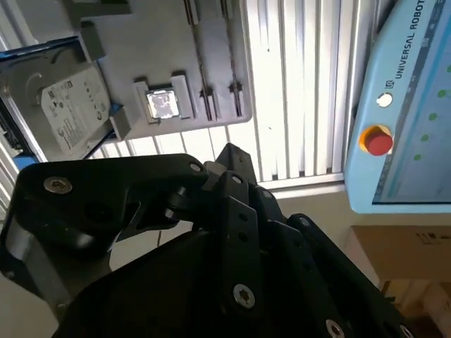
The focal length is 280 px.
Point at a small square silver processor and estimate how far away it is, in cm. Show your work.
Location: (162, 101)
Edge pixels: (159, 90), (166, 118)
Span in pixels = sqrt((166 - 159)**2 + (118 - 90)**2) = 29 px
Physical span ~ 3.5 cm
Distance from the camera = focal length * physical span / span in pixels = 280 * 3.5 / 29 = 33.8 cm
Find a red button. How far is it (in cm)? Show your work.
Location: (378, 141)
Edge pixels: (369, 133), (387, 151)
Span in pixels = sqrt((387 - 369)**2 + (151 - 133)**2) = 25 px
Physical span ~ 3.1 cm
Distance from the camera = focal length * physical span / span in pixels = 280 * 3.1 / 25 = 34.7 cm
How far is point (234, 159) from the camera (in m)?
0.144
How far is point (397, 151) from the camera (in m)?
0.356
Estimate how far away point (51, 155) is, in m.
0.235
